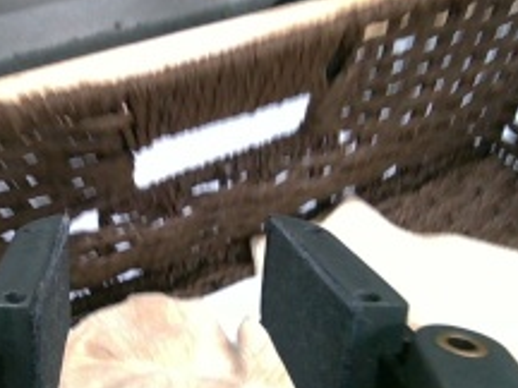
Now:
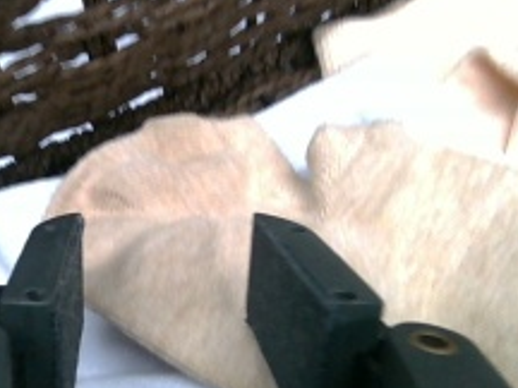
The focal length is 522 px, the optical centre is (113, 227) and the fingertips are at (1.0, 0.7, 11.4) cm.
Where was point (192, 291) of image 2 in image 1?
out of view
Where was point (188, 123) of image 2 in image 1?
[158, 300]
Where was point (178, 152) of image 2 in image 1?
[150, 321]
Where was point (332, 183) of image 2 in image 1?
[251, 356]
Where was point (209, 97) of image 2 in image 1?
[175, 277]
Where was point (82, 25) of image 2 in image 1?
[96, 238]
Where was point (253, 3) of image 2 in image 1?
[208, 223]
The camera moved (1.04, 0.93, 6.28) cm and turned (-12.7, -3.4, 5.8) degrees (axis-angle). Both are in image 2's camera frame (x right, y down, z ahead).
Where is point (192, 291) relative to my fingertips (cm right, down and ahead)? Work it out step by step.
In image 1: out of view, so can't triangulate
Estimated depth ≈ 11.2 cm
Right of the camera = (x − centre x) × depth / focal length = (192 − 113) × 11.2 / 522 = 1.7 cm
Down from the camera = (y − centre y) × depth / focal length = (291 − 227) × 11.2 / 522 = 1.4 cm
From the fingertips = (right, down, depth) − fingertips = (1.7, 1.4, 11.2) − (1.0, 0.7, 11.4) = (0.7, 0.7, -0.2) cm
Is that point where the fingertips would close? yes
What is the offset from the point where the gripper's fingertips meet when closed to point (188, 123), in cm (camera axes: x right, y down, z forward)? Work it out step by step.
In image 1: (158, 300)
Lens distortion: small
Without the rotation = (158, 300) rotated by (12.7, 3.4, -5.8) degrees = (190, 177)
Parallax in y = 177 − 123 = 54 px
Pixels from centre = 177 − 227 = -50 px
Depth = (focal length × move down − pixels from centre × move ahead) / parallax = (522 × 0.93 − (-50) × 6.28) / 54 = (485.46 − (-314)) / 54 = 799.46 / 54 = 14.8 cm
Right of the camera = (x − centre x) × depth / focal length = (188 − 113) × 14.8 / 522 = 2.1 cm
Down from the camera = (y − centre y) × depth / focal length = (123 − 227) × 14.8 / 522 = -2.9 cm
From the fingertips = (right, down, depth) − fingertips = (2.1, -2.9, 14.8) − (1.0, 0.7, 11.4) = (1.1, -3.6, 3.4) cm
Is that point where the fingertips would close? no
